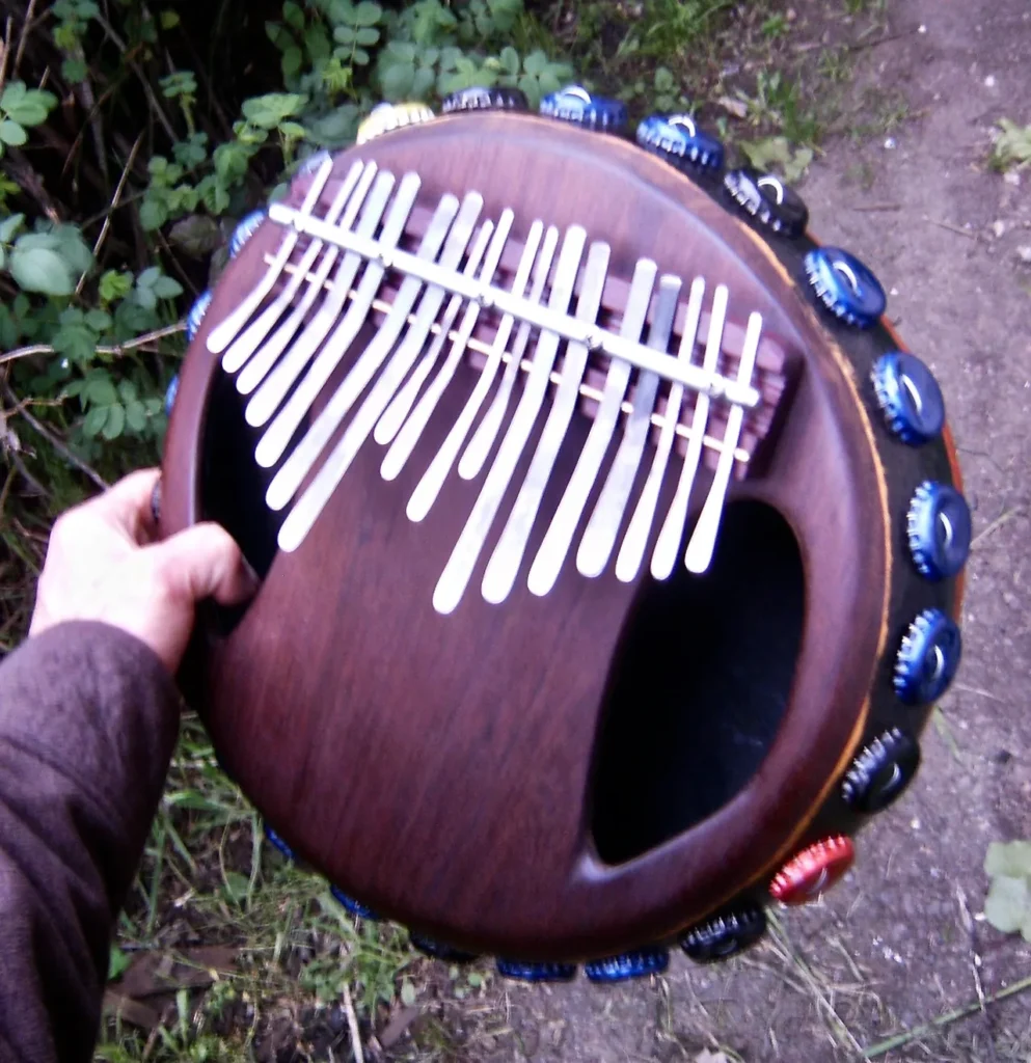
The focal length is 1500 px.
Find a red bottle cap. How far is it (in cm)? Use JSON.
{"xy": [813, 871], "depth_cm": 48.2}
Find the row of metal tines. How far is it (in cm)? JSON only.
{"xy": [419, 373], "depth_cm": 47.6}
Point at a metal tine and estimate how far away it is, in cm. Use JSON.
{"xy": [513, 436], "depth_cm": 46.1}
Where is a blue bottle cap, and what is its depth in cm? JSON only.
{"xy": [939, 529], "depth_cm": 46.5}
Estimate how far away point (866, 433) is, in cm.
46.3
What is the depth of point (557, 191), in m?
0.488
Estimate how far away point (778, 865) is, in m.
0.477
